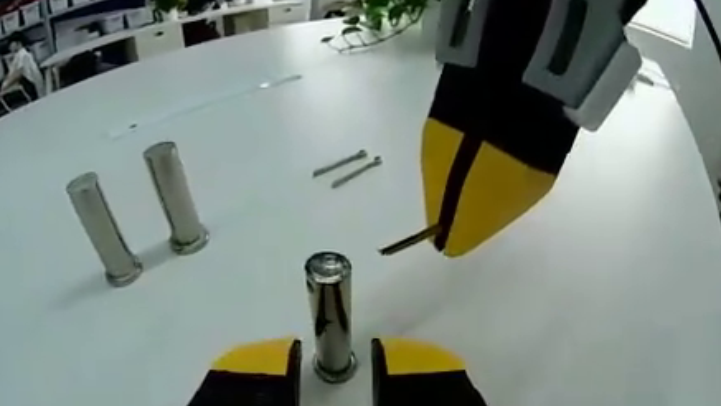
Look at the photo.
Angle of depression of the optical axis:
36 degrees
